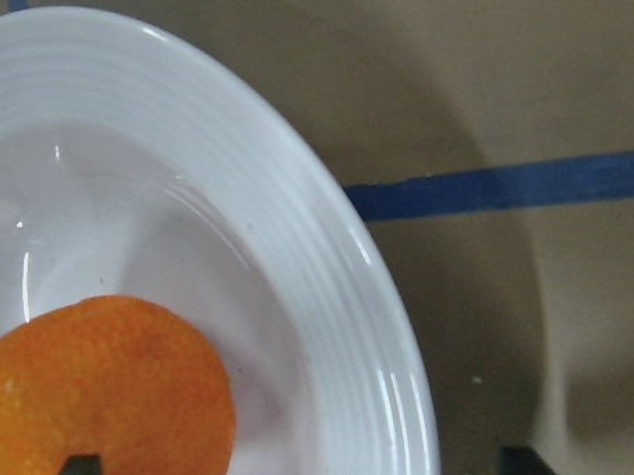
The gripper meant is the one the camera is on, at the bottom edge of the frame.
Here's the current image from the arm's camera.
Measured sideways from the fingers, the position of the orange located at column 89, row 419 is 5 cm left.
In the plane normal to the approach direction, the tool must move to align with the round plate located at column 357, row 316 by 1 cm right and 4 cm up.
Along the camera's viewing axis, the orange located at column 89, row 419 is 15 cm out.
